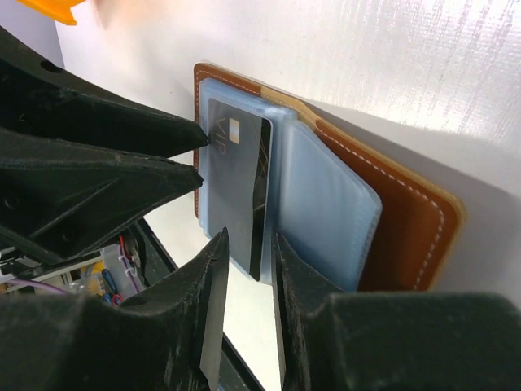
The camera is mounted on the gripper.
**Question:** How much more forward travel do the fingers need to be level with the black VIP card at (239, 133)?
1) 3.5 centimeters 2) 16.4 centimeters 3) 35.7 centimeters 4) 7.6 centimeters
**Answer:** 1

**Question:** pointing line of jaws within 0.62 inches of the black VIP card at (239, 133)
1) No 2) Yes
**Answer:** 1

